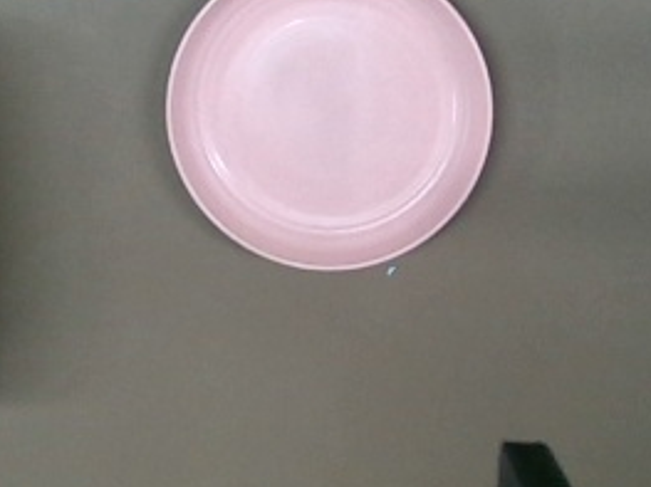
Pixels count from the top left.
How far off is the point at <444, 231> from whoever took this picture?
62.7 cm
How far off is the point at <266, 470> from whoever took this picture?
68.6 cm
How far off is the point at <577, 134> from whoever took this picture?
60.4 cm
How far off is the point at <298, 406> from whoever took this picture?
67.0 cm
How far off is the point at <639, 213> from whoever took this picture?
61.8 cm
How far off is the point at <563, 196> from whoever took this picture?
61.7 cm
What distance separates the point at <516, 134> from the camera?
60.5 cm
